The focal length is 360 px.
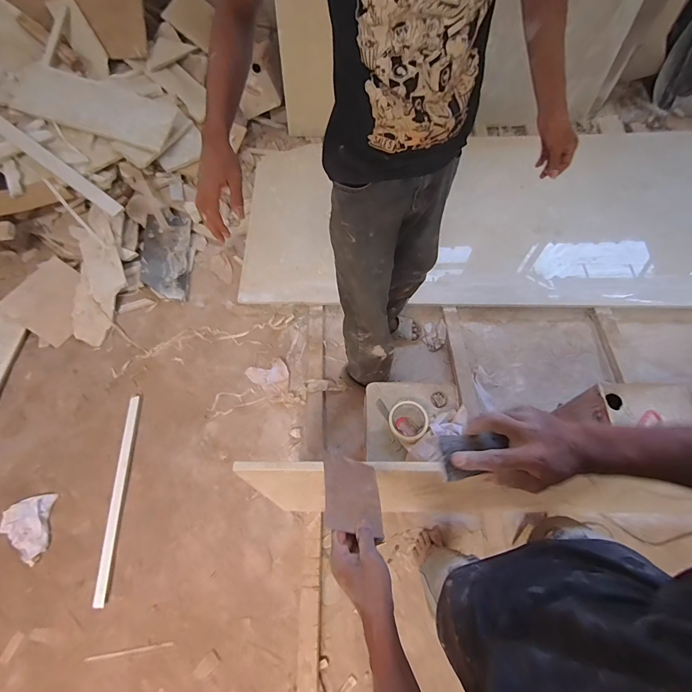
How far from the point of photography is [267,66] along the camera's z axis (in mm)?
1785

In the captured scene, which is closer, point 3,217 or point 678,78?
point 3,217

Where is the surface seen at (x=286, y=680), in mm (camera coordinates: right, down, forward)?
(-177, 993, 1073)

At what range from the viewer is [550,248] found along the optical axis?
1.65 meters

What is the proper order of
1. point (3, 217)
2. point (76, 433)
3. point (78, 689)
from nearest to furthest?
point (78, 689) → point (76, 433) → point (3, 217)

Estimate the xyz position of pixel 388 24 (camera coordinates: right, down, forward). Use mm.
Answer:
(63, -477, 537)

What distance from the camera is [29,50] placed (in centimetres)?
167.3

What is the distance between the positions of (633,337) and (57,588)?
7.252 feet

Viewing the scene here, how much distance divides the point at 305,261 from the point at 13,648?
161.3cm

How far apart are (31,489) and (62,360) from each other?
1.532 ft

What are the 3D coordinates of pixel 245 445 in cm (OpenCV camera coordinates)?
(-38.1, 37.6, 136.5)

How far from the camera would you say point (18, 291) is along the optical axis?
1493 millimetres

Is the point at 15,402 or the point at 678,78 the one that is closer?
the point at 15,402

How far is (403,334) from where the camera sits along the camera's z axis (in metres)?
1.51

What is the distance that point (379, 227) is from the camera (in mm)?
800

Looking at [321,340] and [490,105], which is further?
[490,105]

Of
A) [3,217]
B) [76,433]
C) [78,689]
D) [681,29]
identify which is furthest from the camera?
[681,29]

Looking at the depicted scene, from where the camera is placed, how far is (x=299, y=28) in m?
1.58

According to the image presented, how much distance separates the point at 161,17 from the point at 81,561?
8.241ft

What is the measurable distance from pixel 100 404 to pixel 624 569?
62.39 inches

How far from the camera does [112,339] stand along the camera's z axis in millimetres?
1475

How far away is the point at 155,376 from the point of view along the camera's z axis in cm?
144.3

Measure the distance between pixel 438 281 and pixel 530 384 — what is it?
0.56 metres
